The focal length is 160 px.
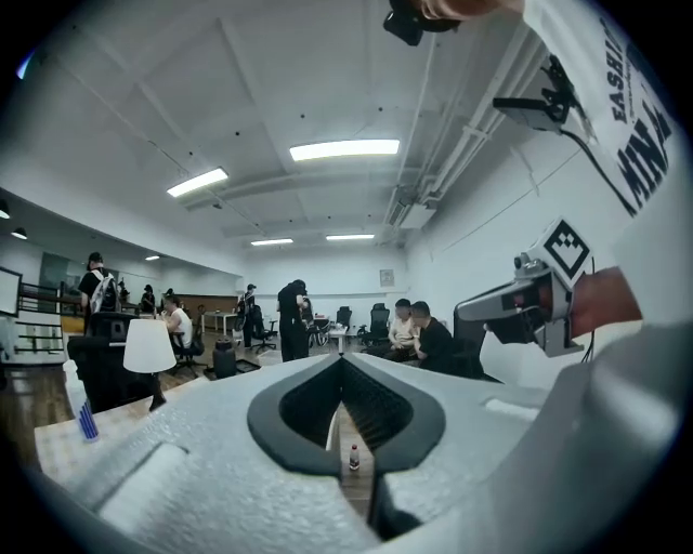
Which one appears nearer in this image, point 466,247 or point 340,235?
point 466,247

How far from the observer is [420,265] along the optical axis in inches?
167.10

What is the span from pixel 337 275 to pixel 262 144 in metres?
4.076

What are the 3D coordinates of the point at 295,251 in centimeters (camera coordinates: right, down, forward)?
(-164.2, -80.3, 551.1)

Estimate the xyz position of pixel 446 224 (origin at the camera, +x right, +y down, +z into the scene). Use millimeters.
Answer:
(2055, -994, 2845)

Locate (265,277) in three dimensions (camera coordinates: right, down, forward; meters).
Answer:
(-2.663, 0.098, 5.385)

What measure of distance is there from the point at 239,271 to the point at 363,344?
15.263ft

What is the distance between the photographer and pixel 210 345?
3.492 m

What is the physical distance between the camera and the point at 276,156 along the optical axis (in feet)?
7.797

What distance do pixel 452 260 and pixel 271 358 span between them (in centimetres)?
371.6

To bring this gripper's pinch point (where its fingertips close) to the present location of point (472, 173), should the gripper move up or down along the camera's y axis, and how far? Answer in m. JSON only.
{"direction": "up", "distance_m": 1.599}

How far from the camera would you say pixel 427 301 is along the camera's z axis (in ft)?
12.699

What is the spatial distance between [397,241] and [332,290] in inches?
107.87

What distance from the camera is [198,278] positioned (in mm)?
5118

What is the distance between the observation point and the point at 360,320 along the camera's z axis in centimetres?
518.4

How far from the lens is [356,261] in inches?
213.58

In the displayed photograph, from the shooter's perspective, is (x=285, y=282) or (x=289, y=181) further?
(x=285, y=282)

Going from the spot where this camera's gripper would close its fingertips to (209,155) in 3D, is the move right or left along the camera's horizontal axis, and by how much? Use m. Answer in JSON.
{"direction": "left", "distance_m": 2.352}

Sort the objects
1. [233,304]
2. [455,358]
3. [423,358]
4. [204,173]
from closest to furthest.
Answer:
[455,358] < [423,358] < [204,173] < [233,304]

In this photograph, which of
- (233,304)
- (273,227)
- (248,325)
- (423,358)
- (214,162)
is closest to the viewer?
(423,358)

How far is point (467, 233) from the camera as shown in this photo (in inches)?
89.01

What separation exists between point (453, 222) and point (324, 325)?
2.906 m

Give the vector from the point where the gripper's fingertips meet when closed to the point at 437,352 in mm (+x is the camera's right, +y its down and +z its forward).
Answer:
(819, 621, 1116)

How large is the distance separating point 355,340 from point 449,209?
4.192 metres

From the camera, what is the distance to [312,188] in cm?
317.2

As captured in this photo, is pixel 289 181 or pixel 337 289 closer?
pixel 289 181

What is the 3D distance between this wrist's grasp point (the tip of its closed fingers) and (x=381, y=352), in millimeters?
2178
